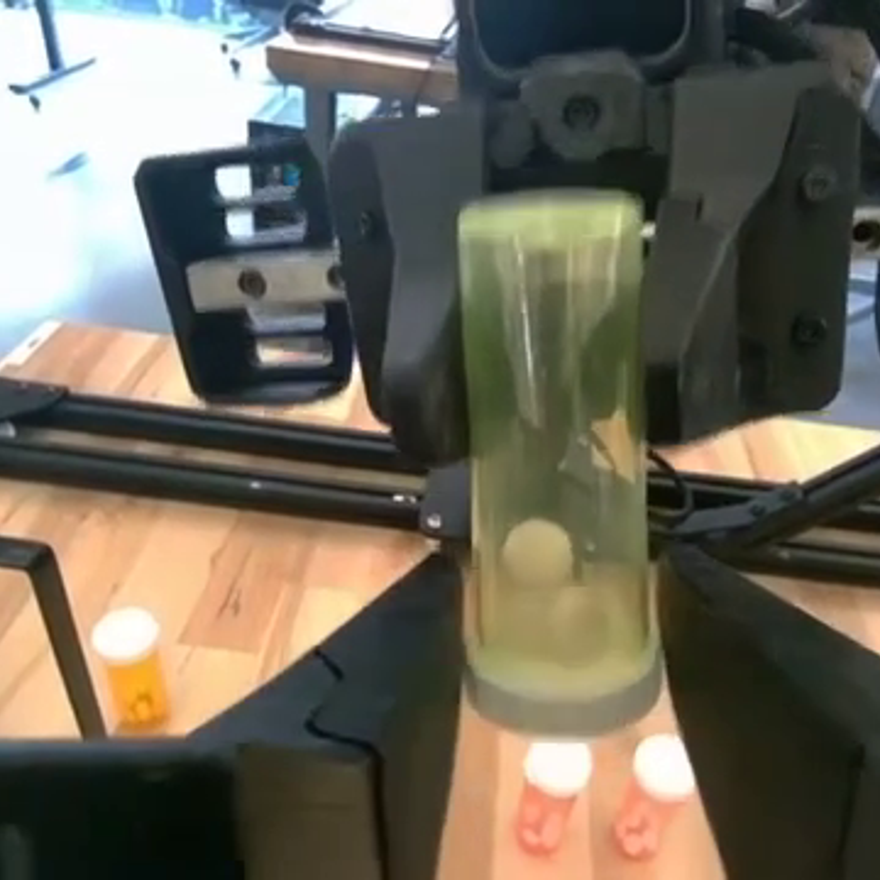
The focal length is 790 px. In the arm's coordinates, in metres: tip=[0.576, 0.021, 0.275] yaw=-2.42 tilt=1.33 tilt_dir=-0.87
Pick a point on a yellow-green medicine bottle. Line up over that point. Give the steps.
Yellow-green medicine bottle: at (563, 636)
Where the gripper would land: (560, 585)
Gap right in the image: about 0.000 m
Gap up in the image: about -0.011 m
Image right, in the arm's axes = (cos(yaw), sin(yaw)) = (cos(-2.42), sin(-2.42)) = (-0.751, -0.661)
Image up, in the arm's axes = (-sin(yaw), cos(yaw)) = (0.661, -0.751)
Move = gap right * image right + gap up * image up = 0.000 * (-0.751, -0.661) + (-0.011) * (0.661, -0.751) = (-0.007, 0.008) m
New position = tip + move = (0.576, 0.021) + (-0.007, 0.008) = (0.569, 0.029) m
Distance to move = sqrt((-0.007)^2 + 0.008^2) = 0.011 m
Lined up before moving (within 0.02 m)? 0.011 < 0.02, so yes
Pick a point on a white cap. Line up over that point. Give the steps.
White cap: at (661, 766)
Where the gripper would land: (560, 585)
Gap right in the image: about 0.085 m
Gap up in the image: about 0.119 m, after correcting for the viewing angle (in raw pixels, the point is below the landing spot)
Image right, in the arm's axes = (cos(yaw), sin(yaw)) = (cos(-2.42), sin(-2.42)) = (-0.751, -0.661)
Image up, in the arm's axes = (-sin(yaw), cos(yaw)) = (0.661, -0.751)
Move = gap right * image right + gap up * image up = 0.085 * (-0.751, -0.661) + 0.119 * (0.661, -0.751) = (0.015, -0.146) m
New position = tip + move = (0.576, 0.021) + (0.015, -0.146) = (0.591, -0.125) m
Distance to move = sqrt(0.015^2 + (-0.146)^2) = 0.147 m
Lined up before moving (within 0.02 m)? 0.147 >= 0.02, so no
